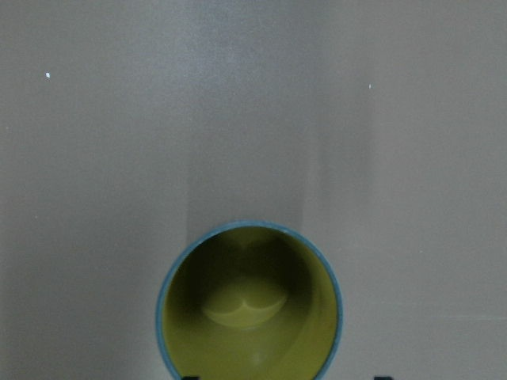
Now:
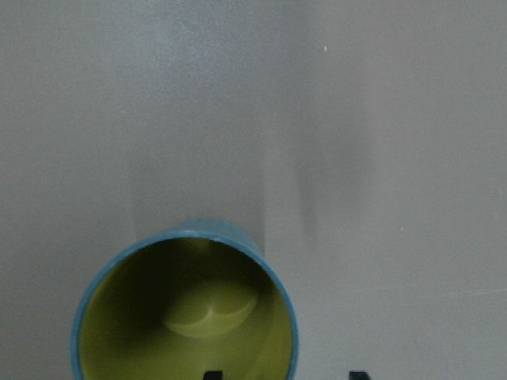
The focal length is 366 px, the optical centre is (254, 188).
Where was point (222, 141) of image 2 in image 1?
[272, 155]
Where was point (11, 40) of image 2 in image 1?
[104, 47]
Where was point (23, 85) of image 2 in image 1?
[109, 86]
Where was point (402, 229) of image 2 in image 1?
[421, 251]
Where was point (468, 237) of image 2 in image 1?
[479, 267]
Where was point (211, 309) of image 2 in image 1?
[244, 302]
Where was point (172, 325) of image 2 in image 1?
[209, 314]
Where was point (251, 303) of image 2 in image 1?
[281, 301]
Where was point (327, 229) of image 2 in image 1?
[355, 243]
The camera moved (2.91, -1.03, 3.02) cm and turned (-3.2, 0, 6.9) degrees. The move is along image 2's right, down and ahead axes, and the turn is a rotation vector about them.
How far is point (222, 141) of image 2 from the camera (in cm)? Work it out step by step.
Same point in image 1: (272, 155)
Lens distortion: small
Corrected for the turn = (272, 155) rotated by (3.2, 0, -6.9) degrees = (267, 132)
Parallax in x = 267 − 222 = 45 px
Pixels from centre = 267 − 254 = 13 px
Depth = (focal length × move right − pixels from centre × move ahead) / parallax = (366 × 2.91 − 13 × 3.02) / 45 = (1065.06 − 39.26) / 45 = 1025.8 / 45 = 22.8 cm
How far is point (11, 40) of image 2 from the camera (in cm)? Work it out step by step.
Same point in image 1: (104, 47)
Lens distortion: small
Corrected for the turn = (104, 47) rotated by (3.2, 0, -6.9) degrees = (83, 43)
Parallax in x = 83 − 11 = 72 px
Pixels from centre = 83 − 254 = -171 px
Depth = (focal length × move right − pixels from centre × move ahead) / parallax = (366 × 2.91 − (-171) × 3.02) / 72 = (1065.06 − (-516.42)) / 72 = 1581.48 / 72 = 22.0 cm
